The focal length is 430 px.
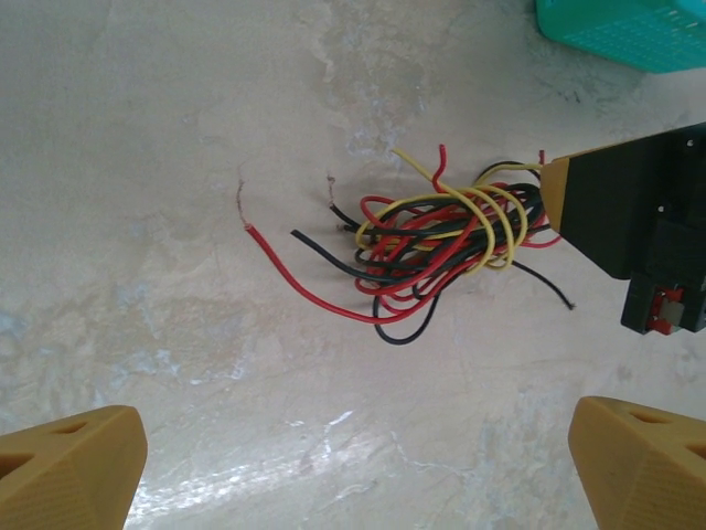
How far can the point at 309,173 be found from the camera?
0.811 feet

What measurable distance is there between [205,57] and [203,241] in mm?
96

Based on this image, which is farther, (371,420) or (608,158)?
(371,420)

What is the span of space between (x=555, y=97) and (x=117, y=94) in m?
0.336

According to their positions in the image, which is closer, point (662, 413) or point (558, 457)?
point (662, 413)

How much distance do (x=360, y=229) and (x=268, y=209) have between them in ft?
0.174

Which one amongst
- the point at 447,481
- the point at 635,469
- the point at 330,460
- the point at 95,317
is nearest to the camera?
the point at 635,469

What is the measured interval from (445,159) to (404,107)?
0.149 feet

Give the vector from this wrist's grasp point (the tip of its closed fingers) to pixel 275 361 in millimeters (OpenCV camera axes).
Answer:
(-40, 19, 138)

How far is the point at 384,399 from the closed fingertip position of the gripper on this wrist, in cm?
17.8

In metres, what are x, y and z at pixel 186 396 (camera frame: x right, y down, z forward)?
(-0.079, 0.066, 0.209)

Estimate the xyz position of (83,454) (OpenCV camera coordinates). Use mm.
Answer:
(-47, 34, 75)

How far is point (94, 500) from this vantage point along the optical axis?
7.8 cm

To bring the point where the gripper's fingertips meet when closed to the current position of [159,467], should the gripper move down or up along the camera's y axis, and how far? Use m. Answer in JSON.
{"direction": "down", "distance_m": 0.062}

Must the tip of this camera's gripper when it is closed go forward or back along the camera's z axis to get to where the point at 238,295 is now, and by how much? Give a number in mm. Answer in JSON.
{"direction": "forward", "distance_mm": 130}

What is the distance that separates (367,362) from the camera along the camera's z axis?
25.9 cm

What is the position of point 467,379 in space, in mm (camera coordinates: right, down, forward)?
(82, 81, 298)

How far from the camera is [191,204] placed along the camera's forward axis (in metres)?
0.214

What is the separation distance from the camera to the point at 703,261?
0.131 m

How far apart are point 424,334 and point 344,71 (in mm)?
173

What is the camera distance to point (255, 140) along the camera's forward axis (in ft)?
0.763

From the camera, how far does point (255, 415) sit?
0.736 ft

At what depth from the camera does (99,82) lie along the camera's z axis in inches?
7.75

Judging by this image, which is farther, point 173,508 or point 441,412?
point 441,412

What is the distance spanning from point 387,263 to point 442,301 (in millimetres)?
71

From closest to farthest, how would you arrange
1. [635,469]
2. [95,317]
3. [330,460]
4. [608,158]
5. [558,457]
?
1. [635,469]
2. [608,158]
3. [95,317]
4. [330,460]
5. [558,457]

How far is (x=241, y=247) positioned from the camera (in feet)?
0.740
